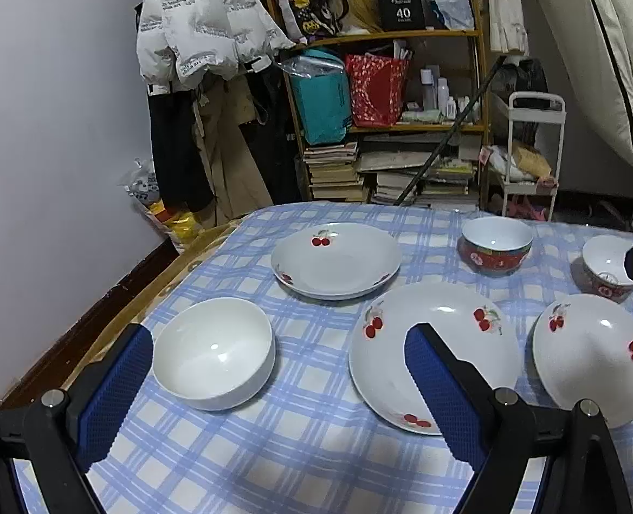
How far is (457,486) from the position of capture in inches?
8.64

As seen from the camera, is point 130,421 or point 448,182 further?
point 448,182

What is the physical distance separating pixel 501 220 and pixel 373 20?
845 millimetres

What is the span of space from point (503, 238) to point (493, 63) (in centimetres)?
74.5

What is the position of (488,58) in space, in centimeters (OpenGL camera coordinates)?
(57.1, 61.4, -82.9)

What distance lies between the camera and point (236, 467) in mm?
266

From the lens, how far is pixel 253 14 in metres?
0.824

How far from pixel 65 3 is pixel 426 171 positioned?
58.02 inches

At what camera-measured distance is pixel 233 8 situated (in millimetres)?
781

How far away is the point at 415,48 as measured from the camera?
1.059 meters

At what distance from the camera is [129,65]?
3.308 feet

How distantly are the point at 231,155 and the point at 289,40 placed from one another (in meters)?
0.467

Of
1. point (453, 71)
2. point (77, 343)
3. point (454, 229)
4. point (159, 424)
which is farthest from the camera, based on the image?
point (453, 71)

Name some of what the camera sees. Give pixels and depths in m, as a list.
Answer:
- plain white bowl (214,362): 0.370 m

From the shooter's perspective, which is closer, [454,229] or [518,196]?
[454,229]

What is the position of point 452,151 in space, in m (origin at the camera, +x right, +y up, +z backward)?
(0.513, 0.379, -1.125)

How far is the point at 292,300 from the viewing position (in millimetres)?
444

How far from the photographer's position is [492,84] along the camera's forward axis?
88.0 centimetres
